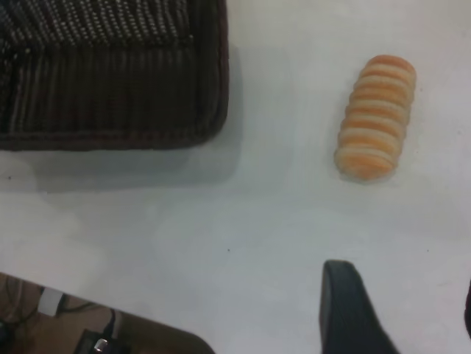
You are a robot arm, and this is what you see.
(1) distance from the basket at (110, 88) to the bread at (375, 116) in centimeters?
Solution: About 30.5 cm, straight-line.
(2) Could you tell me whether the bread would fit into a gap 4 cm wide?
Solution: nope
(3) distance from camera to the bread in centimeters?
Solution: Roughly 45.5 cm from the viewpoint.
